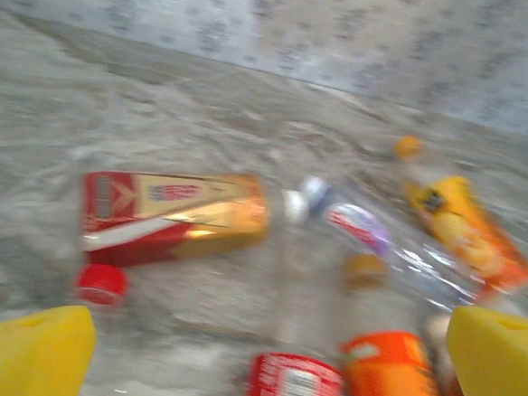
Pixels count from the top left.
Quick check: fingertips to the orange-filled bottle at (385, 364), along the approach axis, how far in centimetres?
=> It's 10 centimeters.
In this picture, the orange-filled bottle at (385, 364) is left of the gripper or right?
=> I'd say right.
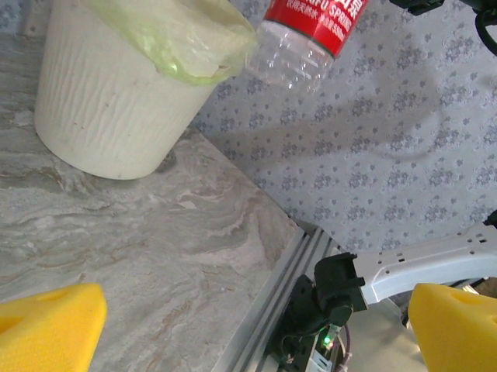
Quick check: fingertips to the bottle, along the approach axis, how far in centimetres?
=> It's 15 centimeters.
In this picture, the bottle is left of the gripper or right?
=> I'd say right.
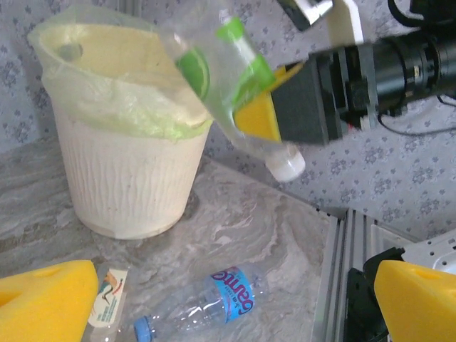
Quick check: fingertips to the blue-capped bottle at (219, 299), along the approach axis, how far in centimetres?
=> It's 21 centimeters.
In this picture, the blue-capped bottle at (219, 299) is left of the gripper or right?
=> I'd say left.
